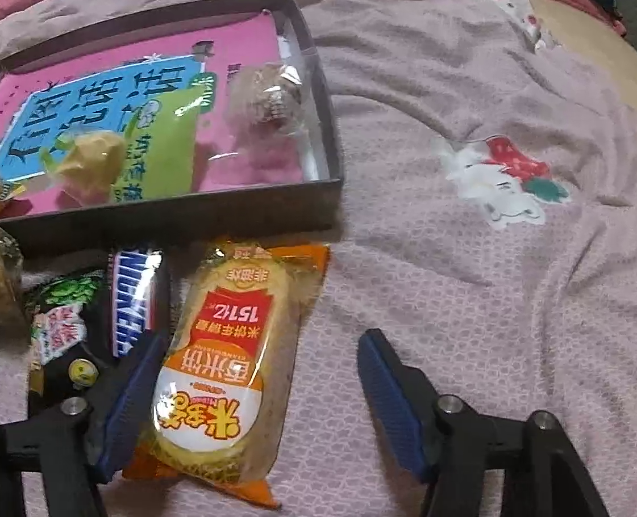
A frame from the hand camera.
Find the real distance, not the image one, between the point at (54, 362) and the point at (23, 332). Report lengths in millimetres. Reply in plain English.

Between the point at (54, 362) and the point at (23, 332), the distance is 52 mm.

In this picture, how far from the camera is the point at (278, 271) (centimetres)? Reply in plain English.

The camera is separated from the point at (278, 271) by 12.2 cm.

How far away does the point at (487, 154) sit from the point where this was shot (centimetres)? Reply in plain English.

From where the picture was taken, the point at (487, 154) is about 20.2 cm away.

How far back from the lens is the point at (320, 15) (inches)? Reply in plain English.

The range from the camera to the point at (320, 15) is 9.9 in.

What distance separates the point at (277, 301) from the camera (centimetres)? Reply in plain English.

The point at (277, 301) is at a depth of 11.5 cm.

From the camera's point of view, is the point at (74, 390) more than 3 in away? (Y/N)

Y

